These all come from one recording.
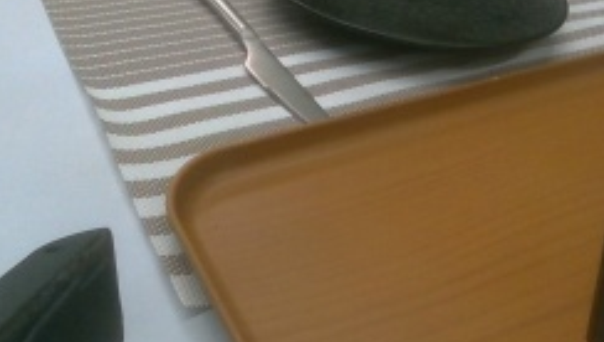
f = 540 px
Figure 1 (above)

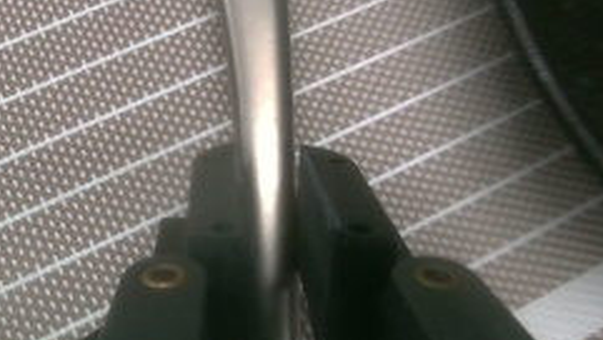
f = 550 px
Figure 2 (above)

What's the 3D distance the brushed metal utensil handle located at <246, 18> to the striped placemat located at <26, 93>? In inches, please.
The distance is about 2.1 in.
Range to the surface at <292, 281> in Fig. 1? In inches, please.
7.5 in.
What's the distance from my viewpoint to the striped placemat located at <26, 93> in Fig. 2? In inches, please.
The depth is 4.4 in.
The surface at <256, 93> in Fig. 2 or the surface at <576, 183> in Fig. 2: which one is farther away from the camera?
The farther one is the surface at <576, 183> in Fig. 2.
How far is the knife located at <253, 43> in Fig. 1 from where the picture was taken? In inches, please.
Somewhere near 12.8 in.
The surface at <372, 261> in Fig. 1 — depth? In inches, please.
Approximately 7.9 in.
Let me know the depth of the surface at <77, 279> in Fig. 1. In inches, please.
Depth: 3.1 in.
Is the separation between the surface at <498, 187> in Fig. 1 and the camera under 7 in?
No
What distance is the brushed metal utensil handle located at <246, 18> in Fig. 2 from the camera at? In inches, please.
Estimated at 3.9 in.
